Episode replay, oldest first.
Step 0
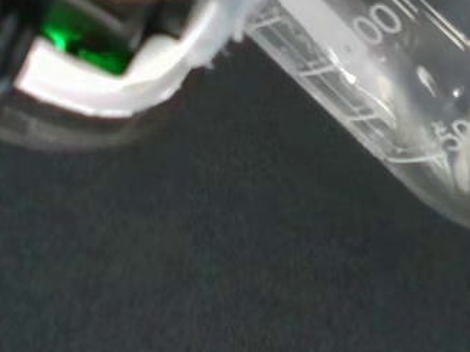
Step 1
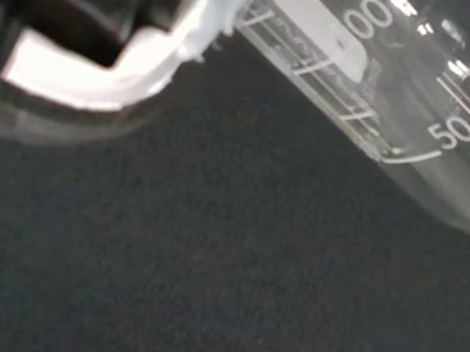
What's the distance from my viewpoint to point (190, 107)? 280 mm
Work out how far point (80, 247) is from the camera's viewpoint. 287 mm
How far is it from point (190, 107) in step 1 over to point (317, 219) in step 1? 61 mm
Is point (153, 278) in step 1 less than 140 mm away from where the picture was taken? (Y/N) N
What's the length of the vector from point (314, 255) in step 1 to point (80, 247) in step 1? 80 mm
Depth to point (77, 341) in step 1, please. 296 mm
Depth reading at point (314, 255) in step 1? 306 mm
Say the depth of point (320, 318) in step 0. 261 mm
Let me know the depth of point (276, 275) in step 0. 261 mm
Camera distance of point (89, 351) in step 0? 263 mm
